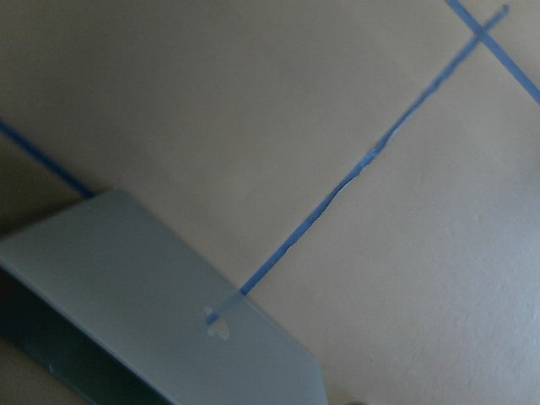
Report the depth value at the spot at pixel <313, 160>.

Close to 41.9 centimeters.

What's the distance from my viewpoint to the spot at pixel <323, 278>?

The depth is 44.4 centimeters.

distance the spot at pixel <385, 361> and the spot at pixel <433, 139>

They're about 26.5 centimeters apart.

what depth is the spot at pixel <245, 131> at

Estimated at 40.9 centimeters.

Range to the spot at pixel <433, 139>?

The depth is 42.2 centimeters.

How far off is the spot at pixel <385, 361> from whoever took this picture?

The spot at pixel <385, 361> sits about 47.0 centimeters away.

